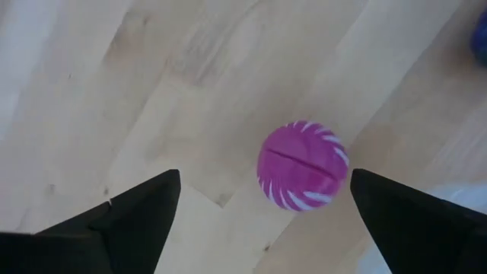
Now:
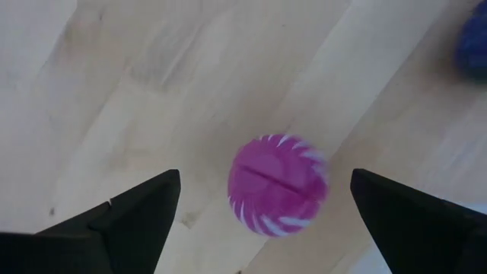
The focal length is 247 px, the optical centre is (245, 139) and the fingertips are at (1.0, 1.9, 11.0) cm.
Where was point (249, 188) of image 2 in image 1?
[277, 167]
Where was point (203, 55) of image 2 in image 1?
[233, 55]
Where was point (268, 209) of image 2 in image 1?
[294, 186]
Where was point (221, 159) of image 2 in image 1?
[250, 146]
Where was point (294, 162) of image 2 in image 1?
[317, 145]
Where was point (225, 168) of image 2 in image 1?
[254, 154]
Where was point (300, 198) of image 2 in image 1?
[322, 176]
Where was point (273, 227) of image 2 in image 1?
[299, 202]
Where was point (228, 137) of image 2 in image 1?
[256, 127]
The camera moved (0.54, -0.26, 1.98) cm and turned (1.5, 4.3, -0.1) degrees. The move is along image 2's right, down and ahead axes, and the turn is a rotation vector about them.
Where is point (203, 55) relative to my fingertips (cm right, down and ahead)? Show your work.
Same point in image 1: (233, 55)
Lens distortion: small
Corrected for the turn = (233, 55) rotated by (-1.5, -4.3, 0.1) degrees = (215, 62)
Shift in x = 215 - 203 = 12 px
Pixels from centre = 215 - 245 = -30 px
Depth = (focal length * move right - pixels from centre * move ahead) / shift = (247 * 0.54 - (-30) * 1.98) / 12 = (133.38 - (-59.4)) / 12 = 192.78 / 12 = 16.1 cm
Right of the camera = (x - centre x) * depth / focal length = (203 - 245) * 16.1 / 247 = -2.7 cm
Down from the camera = (y - centre y) * depth / focal length = (55 - 139) * 16.1 / 247 = -5.5 cm
From the fingertips = (right, down, depth) - fingertips = (-2.7, -5.5, 16.1) - (1.0, 1.9, 11.0) = (-3.7, -7.4, 5.1) cm
Would closing now pinch that exact spot? no
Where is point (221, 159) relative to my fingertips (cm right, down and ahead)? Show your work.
Same point in image 1: (250, 146)
Lens distortion: small
Corrected for the turn = (250, 146) rotated by (-1.5, -4.3, 0.1) degrees = (231, 152)
Shift in x = 231 - 221 = 10 px
Pixels from centre = 231 - 245 = -14 px
Depth = (focal length * move right - pixels from centre * move ahead) / shift = (247 * 0.54 - (-14) * 1.98) / 10 = (133.38 - (-27.72)) / 10 = 161.1 / 10 = 16.1 cm
Right of the camera = (x - centre x) * depth / focal length = (221 - 245) * 16.1 / 247 = -1.6 cm
Down from the camera = (y - centre y) * depth / focal length = (159 - 139) * 16.1 / 247 = 1.3 cm
From the fingertips = (right, down, depth) - fingertips = (-1.6, 1.3, 16.1) - (1.0, 1.9, 11.0) = (-2.6, -0.6, 5.1) cm
Would closing now pinch that exact spot? no
